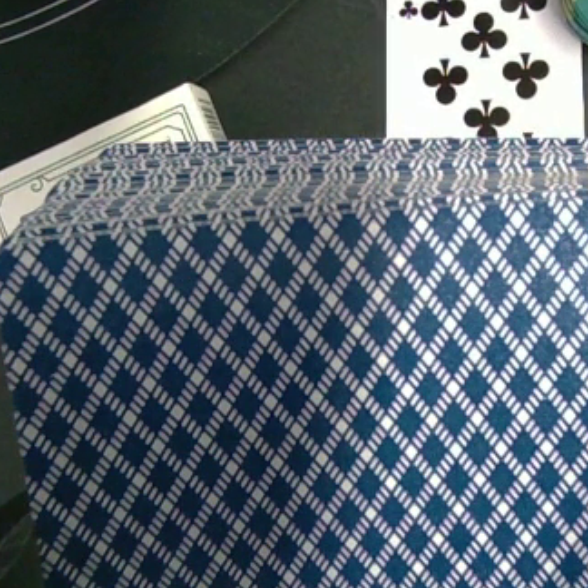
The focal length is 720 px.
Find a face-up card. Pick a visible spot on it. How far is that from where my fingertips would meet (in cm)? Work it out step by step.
Where the fingertips would meet: at (378, 480), depth ≈ 9.6 cm
Face-up card: at (483, 46), depth ≈ 24.1 cm
Forward = object depth - fingertip depth = 24.1 - 9.6 = 14.5 cm
Right of the fingertips ≈ 3.7 cm
Down from the fingertips ≈ -9.6 cm
Total distance = sqrt(forward^2 + right^2 + down^2) = sqrt(14.5^2 + 3.7^2 + (-9.6)^2) = 17.8 cm
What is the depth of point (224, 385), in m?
0.064
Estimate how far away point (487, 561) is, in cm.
6.7
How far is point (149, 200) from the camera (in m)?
0.065
